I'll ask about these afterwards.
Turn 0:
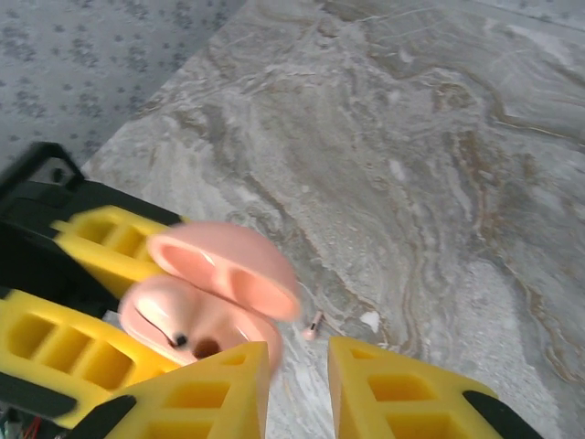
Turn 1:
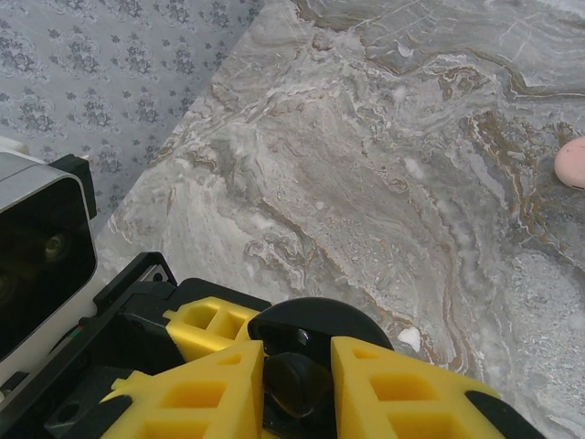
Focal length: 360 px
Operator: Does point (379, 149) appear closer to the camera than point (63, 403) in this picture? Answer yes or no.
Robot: No
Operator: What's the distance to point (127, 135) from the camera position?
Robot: 64.9 centimeters
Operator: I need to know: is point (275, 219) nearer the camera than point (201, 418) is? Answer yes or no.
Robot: No
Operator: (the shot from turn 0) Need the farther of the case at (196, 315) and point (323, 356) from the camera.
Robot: Point (323, 356)
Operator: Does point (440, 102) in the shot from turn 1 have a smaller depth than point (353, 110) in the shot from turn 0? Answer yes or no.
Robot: Yes
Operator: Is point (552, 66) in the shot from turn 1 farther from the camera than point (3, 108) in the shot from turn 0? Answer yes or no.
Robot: No
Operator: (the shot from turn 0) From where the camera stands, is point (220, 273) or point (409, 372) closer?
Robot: Point (409, 372)
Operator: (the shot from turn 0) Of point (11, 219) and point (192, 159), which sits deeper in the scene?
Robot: Point (192, 159)
